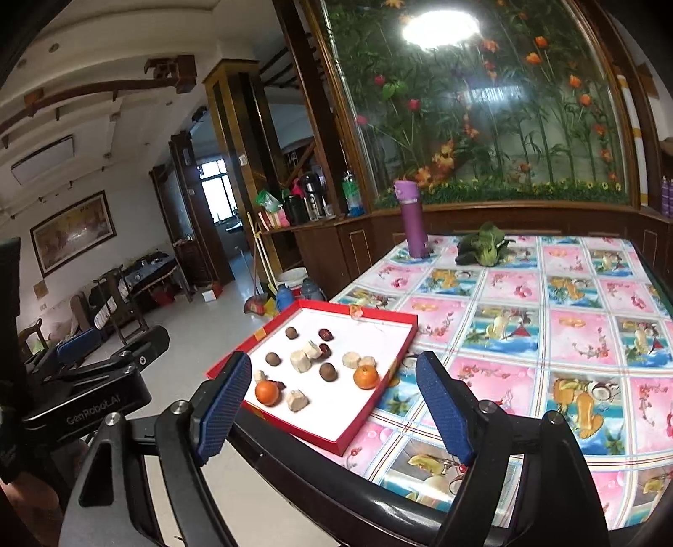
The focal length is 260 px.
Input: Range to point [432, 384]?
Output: 95 mm
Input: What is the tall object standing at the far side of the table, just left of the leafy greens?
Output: It is a purple bottle.
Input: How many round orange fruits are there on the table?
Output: Two orange fruits
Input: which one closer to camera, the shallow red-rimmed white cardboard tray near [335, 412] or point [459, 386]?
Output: point [459, 386]
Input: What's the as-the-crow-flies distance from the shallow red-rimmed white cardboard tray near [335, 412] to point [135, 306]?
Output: 3425 mm
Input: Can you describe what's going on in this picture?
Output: A pair of black gripper jaws is near a table with a colourful patterned cover, holding a shallow tray of small food items, a bottle and some leafy greens, in a room with a large decorative plant-and-flower panel.
